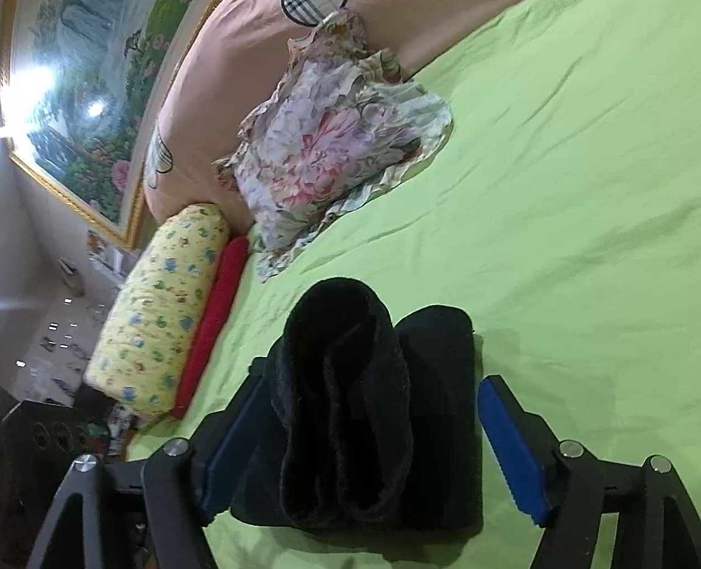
Looking at point <93, 174> and point <548, 137>, the camera sits closer to point <548, 137>.
Taking depth into account, point <93, 174> and point <447, 159> are 150.4cm apart.
The camera is separated from point <428, 457> by 14.3cm.
Seen from the camera, point <512, 289> lies at a depth of 20.0cm.
Point <411, 236> lies at roughly 34.9cm from the camera.
